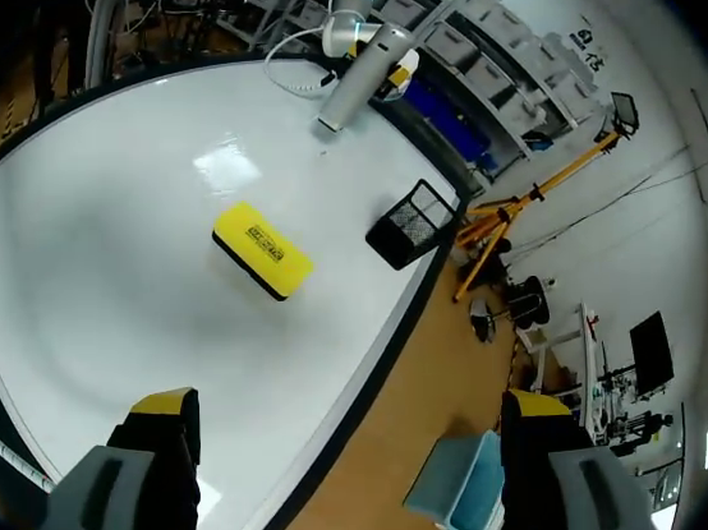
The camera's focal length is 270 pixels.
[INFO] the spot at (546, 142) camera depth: 1.4 m
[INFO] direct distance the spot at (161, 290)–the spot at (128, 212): 0.1 m
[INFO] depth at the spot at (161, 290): 0.2 m
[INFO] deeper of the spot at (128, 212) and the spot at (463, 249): the spot at (463, 249)
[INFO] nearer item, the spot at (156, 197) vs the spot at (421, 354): the spot at (156, 197)
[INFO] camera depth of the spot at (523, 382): 1.9 m
